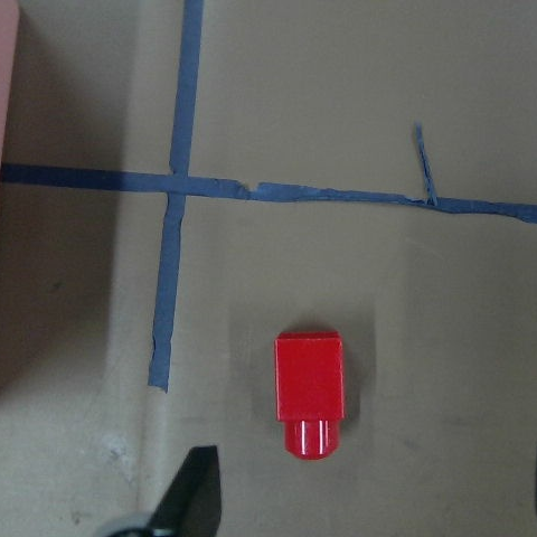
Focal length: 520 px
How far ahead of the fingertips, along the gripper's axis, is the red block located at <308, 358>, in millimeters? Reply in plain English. Along the tool axis, the red block located at <308, 358> sits beyond the tool tip by 79 mm.
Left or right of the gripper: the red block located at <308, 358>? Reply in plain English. To grasp the red block located at <308, 358>, the jaws have to slide left.
